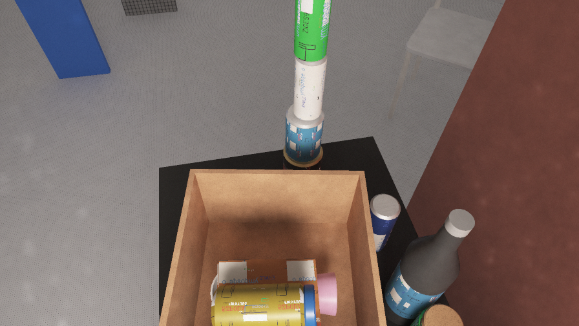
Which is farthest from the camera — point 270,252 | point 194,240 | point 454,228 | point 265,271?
point 270,252

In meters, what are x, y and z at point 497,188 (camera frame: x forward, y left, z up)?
(0.836, -0.447, -0.055)

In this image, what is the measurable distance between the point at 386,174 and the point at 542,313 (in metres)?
0.401

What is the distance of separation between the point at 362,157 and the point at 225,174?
1.225ft

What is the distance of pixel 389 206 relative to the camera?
2.206 ft

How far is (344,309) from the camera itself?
69.2cm

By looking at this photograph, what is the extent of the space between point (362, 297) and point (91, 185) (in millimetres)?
1603

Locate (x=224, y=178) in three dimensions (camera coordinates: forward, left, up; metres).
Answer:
(0.677, 0.113, -0.026)

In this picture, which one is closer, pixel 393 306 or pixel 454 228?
pixel 454 228

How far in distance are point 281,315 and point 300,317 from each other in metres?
0.025

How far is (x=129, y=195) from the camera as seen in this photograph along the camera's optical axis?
1.802m

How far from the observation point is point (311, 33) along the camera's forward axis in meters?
0.581

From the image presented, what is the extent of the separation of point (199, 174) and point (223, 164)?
0.225m

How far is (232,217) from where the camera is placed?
2.567 feet

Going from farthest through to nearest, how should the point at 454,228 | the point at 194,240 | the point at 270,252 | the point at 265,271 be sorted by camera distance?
the point at 270,252, the point at 194,240, the point at 265,271, the point at 454,228

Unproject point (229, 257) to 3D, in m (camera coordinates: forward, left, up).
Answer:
(0.750, 0.116, -0.181)

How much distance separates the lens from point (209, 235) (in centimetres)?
77.8

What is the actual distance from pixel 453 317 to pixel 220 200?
1.412 feet

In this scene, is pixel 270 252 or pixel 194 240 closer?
pixel 194 240

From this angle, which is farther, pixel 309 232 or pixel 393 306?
pixel 309 232

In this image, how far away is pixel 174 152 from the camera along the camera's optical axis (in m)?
1.966

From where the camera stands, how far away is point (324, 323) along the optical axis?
677 mm

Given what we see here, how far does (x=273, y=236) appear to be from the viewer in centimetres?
77.9
